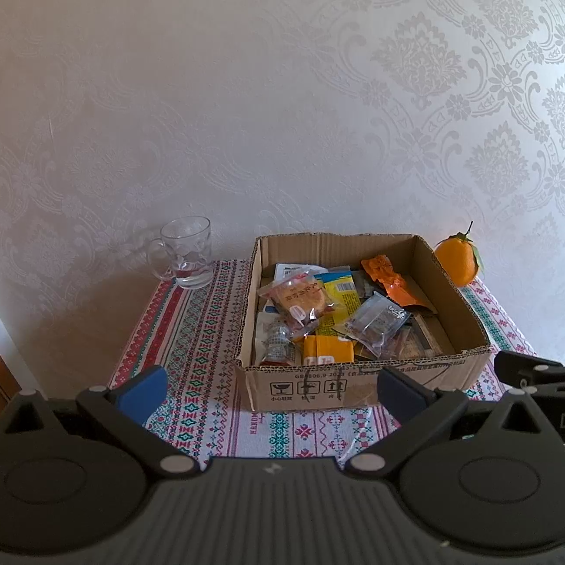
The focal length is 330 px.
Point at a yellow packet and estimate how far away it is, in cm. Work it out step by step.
Location: (320, 350)
Opposite edges: (303, 350), (353, 350)
Apparent size = 353 - 303 = 50 px
Real size ~ 5.0 cm
Depth = focal length * real size / apparent size = 330 * 5.0 / 50 = 33.0 cm
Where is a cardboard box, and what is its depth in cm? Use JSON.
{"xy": [340, 385], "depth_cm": 27.8}
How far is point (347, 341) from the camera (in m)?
0.319
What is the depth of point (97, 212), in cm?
50.7
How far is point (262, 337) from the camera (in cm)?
36.6
